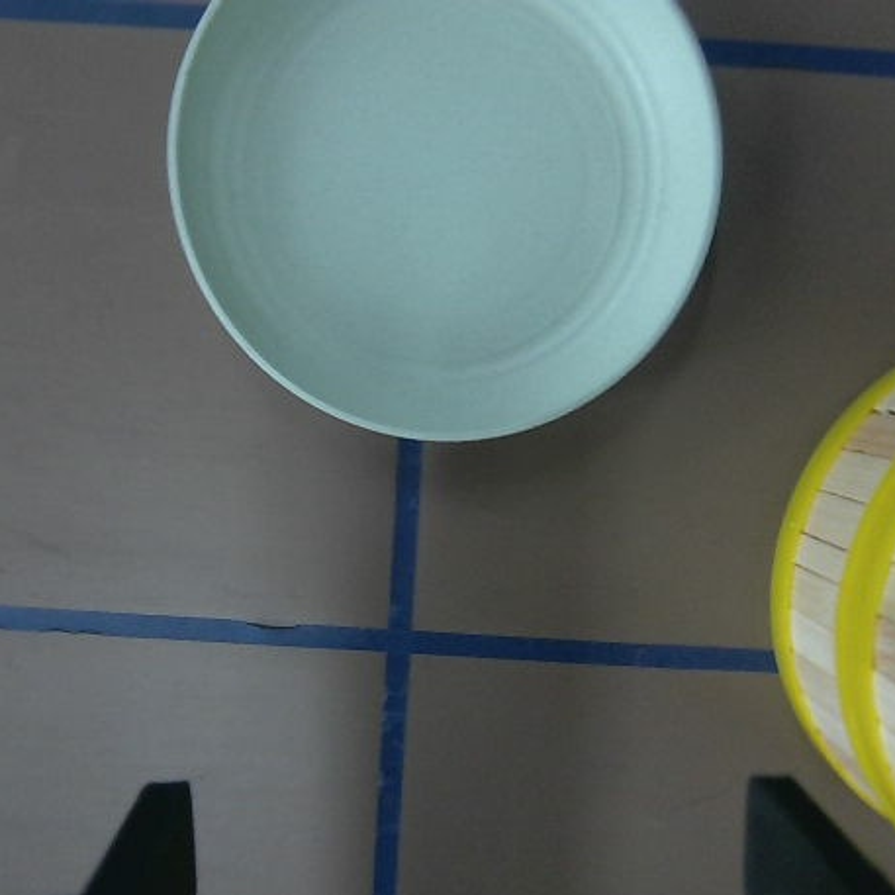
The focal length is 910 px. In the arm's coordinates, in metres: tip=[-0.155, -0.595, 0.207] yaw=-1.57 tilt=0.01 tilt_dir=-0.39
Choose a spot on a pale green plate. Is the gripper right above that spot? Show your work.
Pale green plate: pixel (447, 204)
Where the gripper would land: (422, 565)
Offset right in the image ≈ 0.010 m
Offset up in the image ≈ 0.142 m
Image right, in the arm's axes = (cos(yaw), sin(yaw)) = (cos(-1.57), sin(-1.57)) = (0.001, -1.000)
Image up, in the arm's axes = (-sin(yaw), cos(yaw)) = (1.000, 0.001)
Move = offset right × image right + offset up × image up = 0.010 × (0.001, -1.000) + 0.142 × (1.000, 0.001) = (0.142, -0.010) m
Goal = tip + move = (-0.155, -0.595) + (0.142, -0.010) = (-0.013, -0.605) m
Distance to move = √(0.142² + (-0.010)²) = 0.142 m
Lined up (within 0.02 m)? 0.142 ≥ 0.02, so no
